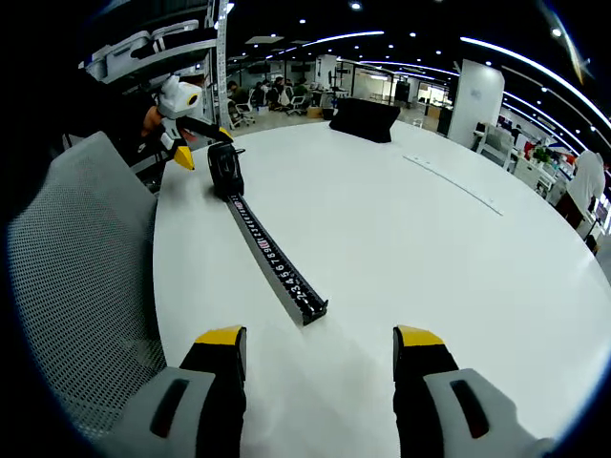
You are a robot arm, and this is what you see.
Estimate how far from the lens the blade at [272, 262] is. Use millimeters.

202 millimeters

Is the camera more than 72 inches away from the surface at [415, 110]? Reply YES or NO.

YES

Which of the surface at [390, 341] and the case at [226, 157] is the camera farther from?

the case at [226, 157]

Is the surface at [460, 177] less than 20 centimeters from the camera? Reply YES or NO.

NO

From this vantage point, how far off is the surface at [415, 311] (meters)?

0.171 meters

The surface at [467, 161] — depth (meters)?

0.553 meters

